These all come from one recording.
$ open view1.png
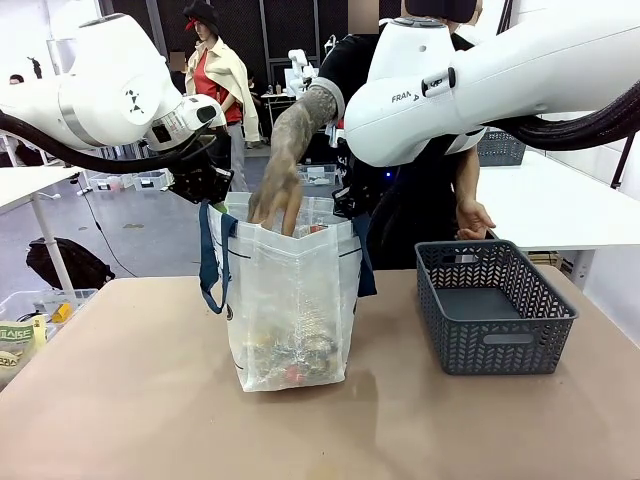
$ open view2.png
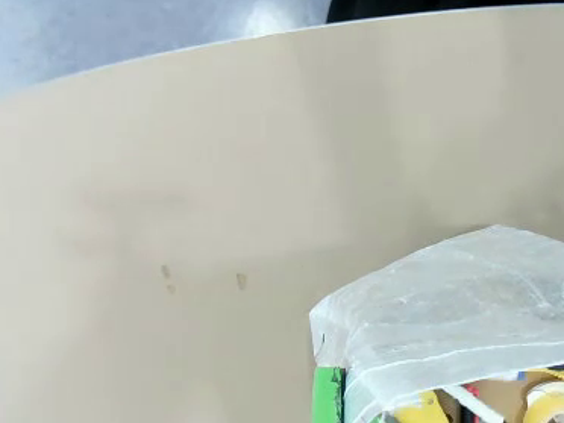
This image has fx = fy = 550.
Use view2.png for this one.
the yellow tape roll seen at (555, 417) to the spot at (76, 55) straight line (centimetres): 142
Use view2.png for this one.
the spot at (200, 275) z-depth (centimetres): 42
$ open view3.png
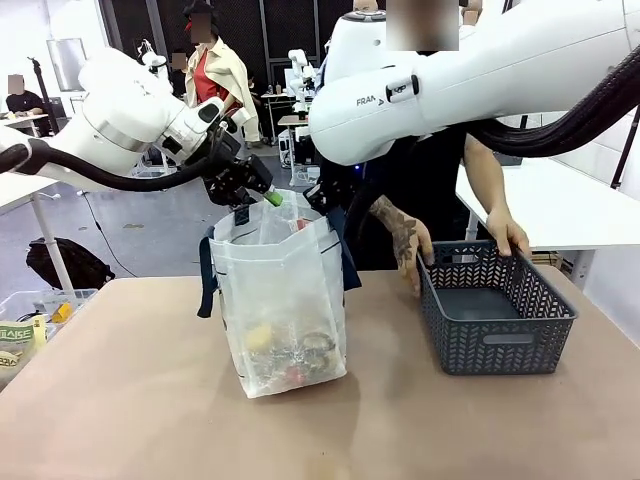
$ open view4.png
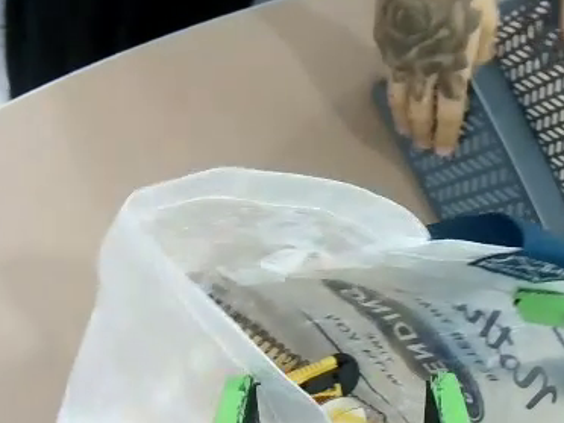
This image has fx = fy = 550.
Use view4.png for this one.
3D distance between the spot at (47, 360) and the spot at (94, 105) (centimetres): 19
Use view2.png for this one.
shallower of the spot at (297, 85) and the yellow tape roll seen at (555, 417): yellow tape roll seen at (555, 417)
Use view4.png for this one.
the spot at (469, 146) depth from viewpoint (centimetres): 43
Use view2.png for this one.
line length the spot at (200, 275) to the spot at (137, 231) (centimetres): 6
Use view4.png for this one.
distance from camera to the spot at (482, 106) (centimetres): 39
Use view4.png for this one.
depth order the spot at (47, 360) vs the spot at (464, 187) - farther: spot at (464, 187)
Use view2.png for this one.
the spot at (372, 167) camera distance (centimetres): 43
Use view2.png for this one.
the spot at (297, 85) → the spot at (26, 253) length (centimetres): 26
